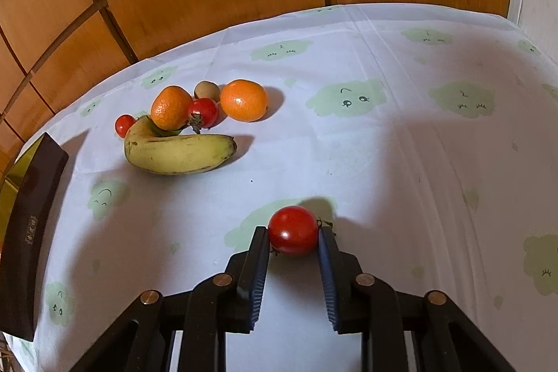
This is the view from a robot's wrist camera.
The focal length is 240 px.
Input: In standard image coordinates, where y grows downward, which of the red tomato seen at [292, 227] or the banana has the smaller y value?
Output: the banana
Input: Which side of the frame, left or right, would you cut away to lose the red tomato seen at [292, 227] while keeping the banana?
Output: right
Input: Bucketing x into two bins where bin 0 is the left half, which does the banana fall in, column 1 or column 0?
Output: column 0
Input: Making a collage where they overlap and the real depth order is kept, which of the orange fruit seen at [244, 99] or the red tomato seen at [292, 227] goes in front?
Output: the red tomato
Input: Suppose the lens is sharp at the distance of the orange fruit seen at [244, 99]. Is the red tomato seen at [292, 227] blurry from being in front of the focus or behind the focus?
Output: in front of the focus
